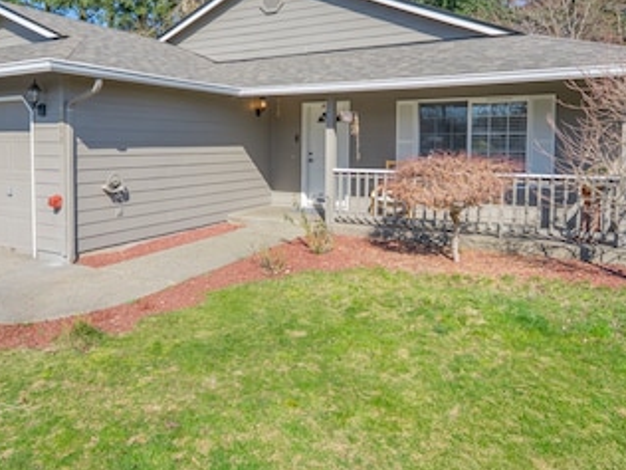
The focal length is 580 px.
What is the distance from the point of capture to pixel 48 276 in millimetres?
6956

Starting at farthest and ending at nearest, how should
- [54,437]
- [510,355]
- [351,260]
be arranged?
[351,260] → [510,355] → [54,437]

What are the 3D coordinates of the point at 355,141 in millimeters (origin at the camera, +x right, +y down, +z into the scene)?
(770, -1805, 10993)

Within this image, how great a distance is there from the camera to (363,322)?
5.46 meters

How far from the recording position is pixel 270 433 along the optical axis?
11.5 feet

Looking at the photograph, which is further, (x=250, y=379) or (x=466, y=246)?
(x=466, y=246)

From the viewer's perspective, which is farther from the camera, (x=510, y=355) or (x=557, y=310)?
(x=557, y=310)

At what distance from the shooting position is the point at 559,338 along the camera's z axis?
5.23m

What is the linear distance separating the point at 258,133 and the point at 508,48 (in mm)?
4897

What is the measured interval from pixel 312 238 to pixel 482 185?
241 cm

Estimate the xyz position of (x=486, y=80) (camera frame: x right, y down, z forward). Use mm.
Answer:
(2363, -2164, 8071)

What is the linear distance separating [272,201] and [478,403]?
340 inches

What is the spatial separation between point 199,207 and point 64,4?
15864 mm

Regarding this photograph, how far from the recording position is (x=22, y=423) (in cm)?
348

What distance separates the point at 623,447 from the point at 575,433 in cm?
24

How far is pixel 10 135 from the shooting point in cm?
801

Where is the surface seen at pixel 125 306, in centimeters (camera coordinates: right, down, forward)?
(-196, 72, 592)

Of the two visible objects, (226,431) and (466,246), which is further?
(466,246)

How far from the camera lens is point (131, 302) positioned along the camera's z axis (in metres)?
6.05

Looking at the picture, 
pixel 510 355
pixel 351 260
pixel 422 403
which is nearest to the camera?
pixel 422 403

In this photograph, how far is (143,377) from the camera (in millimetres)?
4161

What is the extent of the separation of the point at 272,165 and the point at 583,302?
720cm

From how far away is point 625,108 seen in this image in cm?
720
